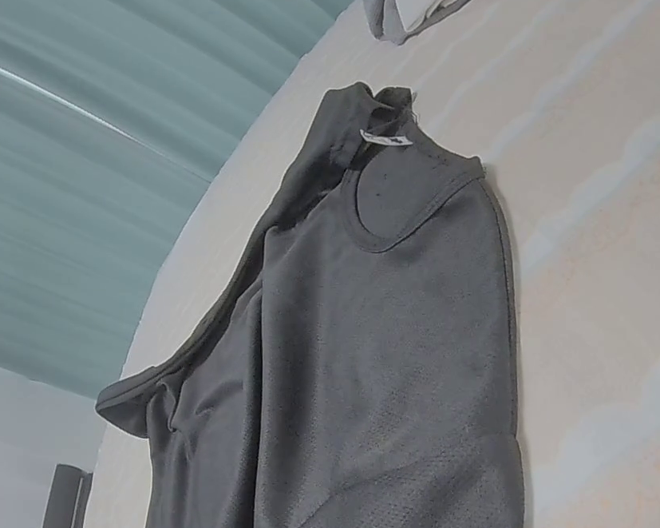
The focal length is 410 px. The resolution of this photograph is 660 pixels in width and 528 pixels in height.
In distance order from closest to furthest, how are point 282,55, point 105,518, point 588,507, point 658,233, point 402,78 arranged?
point 588,507, point 658,233, point 402,78, point 105,518, point 282,55

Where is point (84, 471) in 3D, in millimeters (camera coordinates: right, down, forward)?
(-1468, 1066, 2048)

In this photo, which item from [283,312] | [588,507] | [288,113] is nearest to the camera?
[588,507]

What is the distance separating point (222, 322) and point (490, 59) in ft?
1.05

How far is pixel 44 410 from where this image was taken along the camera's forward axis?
217.4 centimetres

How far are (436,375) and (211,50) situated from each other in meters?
1.67

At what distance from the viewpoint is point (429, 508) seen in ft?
0.36

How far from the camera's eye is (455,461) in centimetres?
11.4

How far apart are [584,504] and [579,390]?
33mm

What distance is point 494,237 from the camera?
16.1 cm

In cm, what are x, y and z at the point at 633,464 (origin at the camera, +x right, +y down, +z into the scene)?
(7.5, 4.6, 7.6)

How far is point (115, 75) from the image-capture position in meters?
1.51

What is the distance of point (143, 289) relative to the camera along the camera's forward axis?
6.677ft

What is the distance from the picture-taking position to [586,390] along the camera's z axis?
98 millimetres

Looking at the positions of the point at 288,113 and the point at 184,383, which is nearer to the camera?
the point at 184,383

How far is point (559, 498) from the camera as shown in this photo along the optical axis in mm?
86

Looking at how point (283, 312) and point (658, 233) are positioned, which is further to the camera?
point (283, 312)

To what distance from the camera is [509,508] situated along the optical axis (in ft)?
0.30

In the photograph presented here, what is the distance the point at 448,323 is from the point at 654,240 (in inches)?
3.17

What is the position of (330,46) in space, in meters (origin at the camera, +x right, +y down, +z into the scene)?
(-0.011, -0.473, 0.906)

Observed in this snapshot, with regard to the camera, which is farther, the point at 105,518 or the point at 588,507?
the point at 105,518

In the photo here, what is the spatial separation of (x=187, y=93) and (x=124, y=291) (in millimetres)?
997

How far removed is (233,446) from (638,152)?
0.28m
